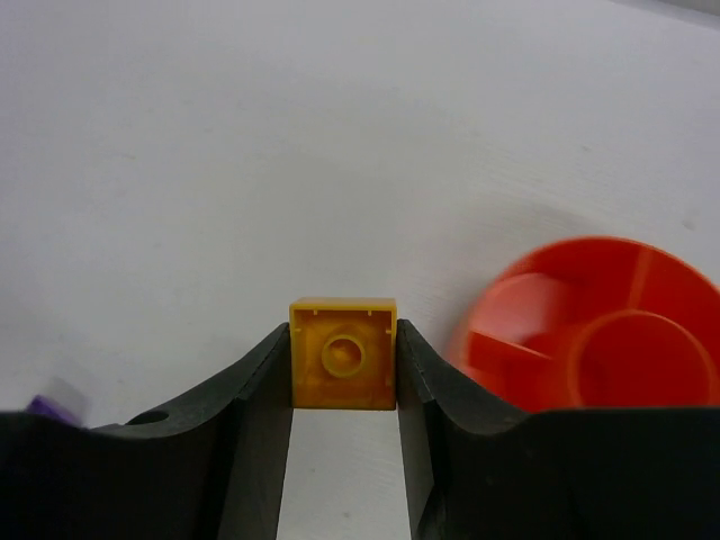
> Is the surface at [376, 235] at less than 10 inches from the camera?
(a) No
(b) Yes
(a)
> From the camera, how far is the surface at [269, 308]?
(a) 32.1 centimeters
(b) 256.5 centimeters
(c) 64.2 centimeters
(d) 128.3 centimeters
(a)
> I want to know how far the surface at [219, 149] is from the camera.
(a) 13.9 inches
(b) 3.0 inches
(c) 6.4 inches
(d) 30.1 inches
(a)
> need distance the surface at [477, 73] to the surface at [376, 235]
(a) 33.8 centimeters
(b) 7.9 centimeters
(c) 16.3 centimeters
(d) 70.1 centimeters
(c)
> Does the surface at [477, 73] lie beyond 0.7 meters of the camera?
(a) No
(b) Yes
(a)
